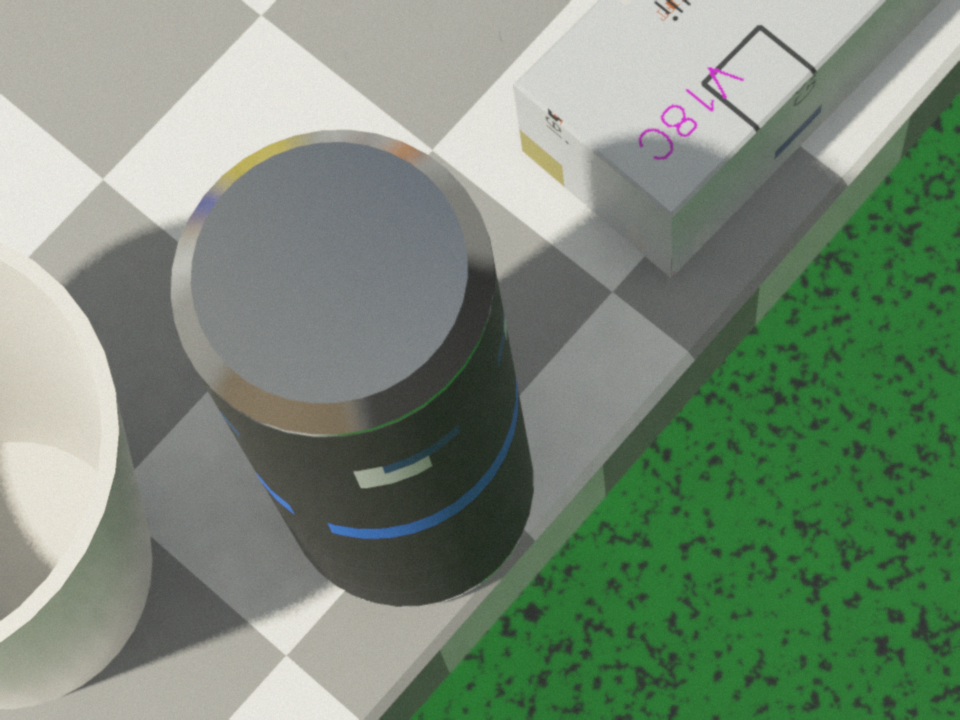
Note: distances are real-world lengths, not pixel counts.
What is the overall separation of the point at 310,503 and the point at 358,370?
5.5cm

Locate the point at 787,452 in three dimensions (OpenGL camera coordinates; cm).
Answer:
(16.5, -5.0, -128.5)

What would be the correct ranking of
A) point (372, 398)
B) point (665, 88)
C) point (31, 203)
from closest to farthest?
point (372, 398) → point (665, 88) → point (31, 203)

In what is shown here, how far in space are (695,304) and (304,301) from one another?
0.512 feet

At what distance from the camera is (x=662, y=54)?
1.643ft

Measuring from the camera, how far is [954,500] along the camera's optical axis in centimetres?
127.0

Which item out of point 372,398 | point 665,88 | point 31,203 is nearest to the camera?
point 372,398

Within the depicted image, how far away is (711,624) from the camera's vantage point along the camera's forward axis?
1258 mm

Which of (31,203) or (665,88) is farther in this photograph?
(31,203)

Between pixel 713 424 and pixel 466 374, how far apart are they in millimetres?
915

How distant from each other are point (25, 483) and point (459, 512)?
117mm

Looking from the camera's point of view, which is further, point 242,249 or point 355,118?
point 355,118

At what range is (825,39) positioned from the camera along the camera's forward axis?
19.65 inches

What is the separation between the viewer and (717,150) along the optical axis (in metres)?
0.493

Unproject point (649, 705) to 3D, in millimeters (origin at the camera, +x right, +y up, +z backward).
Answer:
(88, -180, -1247)

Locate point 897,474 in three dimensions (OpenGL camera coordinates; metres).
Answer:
(0.222, -0.061, -1.277)

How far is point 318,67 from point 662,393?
0.361 ft

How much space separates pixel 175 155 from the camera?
1.777 feet

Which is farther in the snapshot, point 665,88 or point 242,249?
point 665,88

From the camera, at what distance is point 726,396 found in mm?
1297

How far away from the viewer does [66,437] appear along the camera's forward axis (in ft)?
1.667

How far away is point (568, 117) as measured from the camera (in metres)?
0.498
